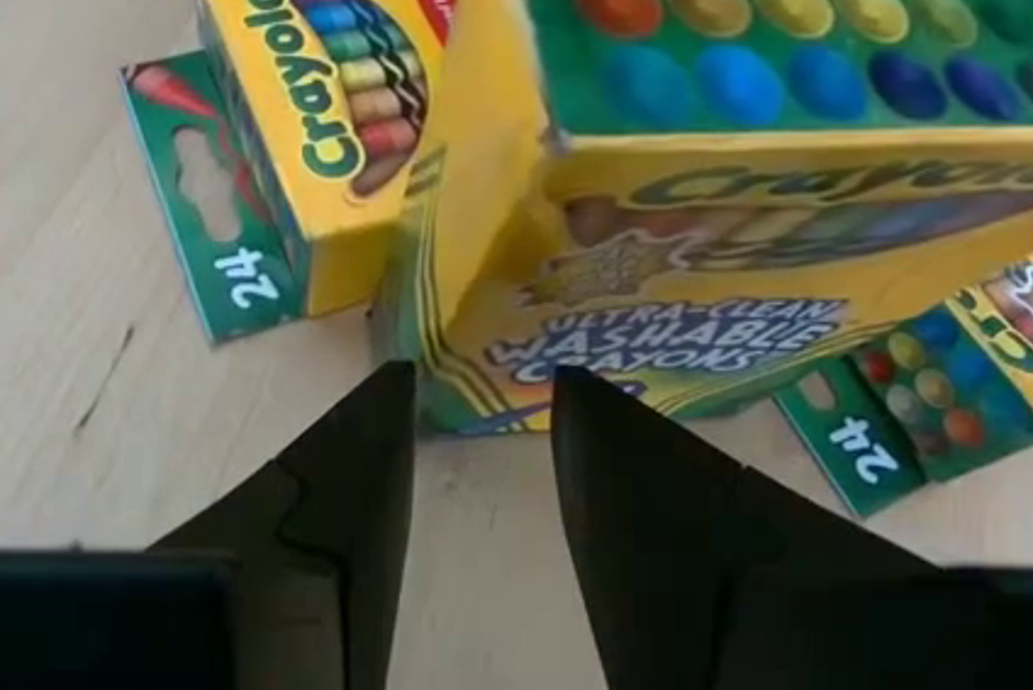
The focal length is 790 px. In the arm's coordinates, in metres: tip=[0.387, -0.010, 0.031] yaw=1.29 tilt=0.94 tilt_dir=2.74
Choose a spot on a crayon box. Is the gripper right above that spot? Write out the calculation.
Crayon box: pixel (1009, 369)
Spot straight below the gripper: (479, 397)
Offset right in the image: about 0.096 m
Offset up in the image: about 0.014 m
Image right, in the arm's axes = (cos(yaw), sin(yaw)) = (cos(1.29), sin(1.29)) = (0.277, 0.961)
Image up, in the arm's axes = (-sin(yaw), cos(yaw)) = (-0.961, 0.277)
Move = offset right * image right + offset up * image up = 0.096 * (0.277, 0.961) + 0.014 * (-0.961, 0.277) = (0.013, 0.096) m
Target = tip + move = (0.387, -0.010) + (0.013, 0.096) = (0.400, 0.086) m
Distance to move = sqrt(0.013^2 + 0.096^2) = 0.097 m
Lined up (within 0.02 m)? 0.097 >= 0.02, so no
